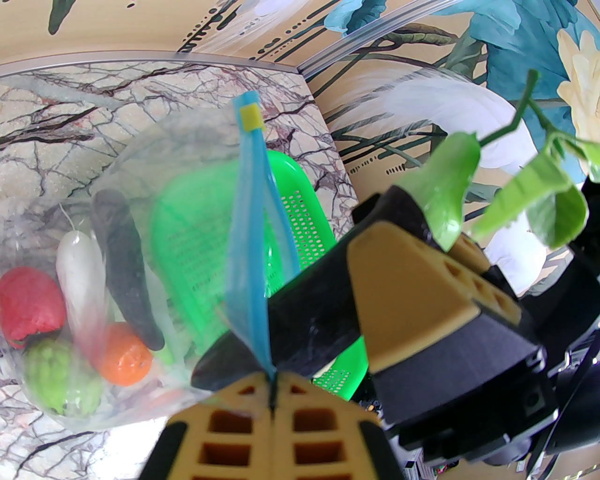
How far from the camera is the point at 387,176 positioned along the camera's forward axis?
76.9 cm

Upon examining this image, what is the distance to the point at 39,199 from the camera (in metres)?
0.27

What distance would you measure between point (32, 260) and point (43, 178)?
94 millimetres

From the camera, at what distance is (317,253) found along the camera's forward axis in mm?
477

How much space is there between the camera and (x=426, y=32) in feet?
1.87

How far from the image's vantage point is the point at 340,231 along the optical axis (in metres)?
0.68

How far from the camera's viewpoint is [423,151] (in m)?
0.69

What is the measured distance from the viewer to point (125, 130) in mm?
368

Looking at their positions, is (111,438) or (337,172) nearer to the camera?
(111,438)

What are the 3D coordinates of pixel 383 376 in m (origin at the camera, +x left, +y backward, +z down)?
(-0.031, -0.076, 0.040)

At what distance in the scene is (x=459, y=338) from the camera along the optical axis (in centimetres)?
6.4

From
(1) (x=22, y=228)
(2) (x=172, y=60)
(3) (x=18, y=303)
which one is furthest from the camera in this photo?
(2) (x=172, y=60)

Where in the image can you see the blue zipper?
[248,234]

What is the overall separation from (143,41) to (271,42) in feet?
0.98

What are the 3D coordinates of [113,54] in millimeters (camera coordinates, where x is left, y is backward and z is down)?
(242, -368, -268)

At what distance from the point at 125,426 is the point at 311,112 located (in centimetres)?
73.2

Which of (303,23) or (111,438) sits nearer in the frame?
(111,438)
